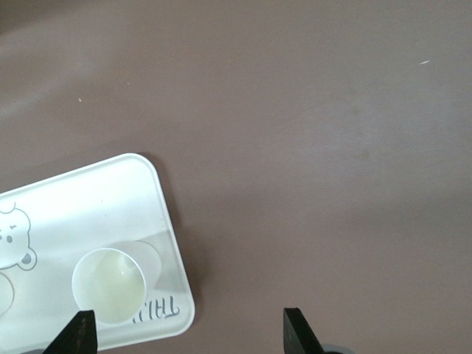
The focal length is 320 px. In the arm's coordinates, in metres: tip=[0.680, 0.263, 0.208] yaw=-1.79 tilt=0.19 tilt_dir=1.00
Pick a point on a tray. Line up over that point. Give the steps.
Tray: pixel (107, 203)
Spot straight below the gripper: (231, 241)
Gap right in the picture ≈ -0.150 m
Gap up in the picture ≈ 0.044 m
Picture right, in the arm's axes = (cos(yaw), sin(yaw)) = (cos(-1.79), sin(-1.79)) = (-0.217, -0.976)
Picture up, in the arm's axes = (-sin(yaw), cos(yaw)) = (0.976, -0.217)
Move = gap right * picture right + gap up * picture up = -0.150 * (-0.217, -0.976) + 0.044 * (0.976, -0.217) = (0.075, 0.137) m
Target = tip + move = (0.680, 0.263) + (0.075, 0.137) = (0.755, 0.400) m
Distance to move = sqrt(0.075^2 + 0.137^2) = 0.156 m
Lined up before moving (within 0.02 m)? 0.156 >= 0.02, so no
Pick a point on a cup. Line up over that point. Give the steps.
Cup: pixel (113, 279)
Spot straight below the gripper: (231, 241)
Gap right in the picture ≈ -0.145 m
Gap up in the picture ≈ -0.048 m
Picture right, in the arm's axes = (cos(yaw), sin(yaw)) = (cos(-1.79), sin(-1.79)) = (-0.217, -0.976)
Picture up, in the arm's axes = (-sin(yaw), cos(yaw)) = (0.976, -0.217)
Move = gap right * picture right + gap up * picture up = -0.145 * (-0.217, -0.976) + (-0.048) * (0.976, -0.217) = (-0.015, 0.152) m
Target = tip + move = (0.680, 0.263) + (-0.015, 0.152) = (0.665, 0.415) m
Distance to move = sqrt((-0.015)^2 + 0.152^2) = 0.153 m
Lined up before moving (within 0.02 m)? 0.153 >= 0.02, so no
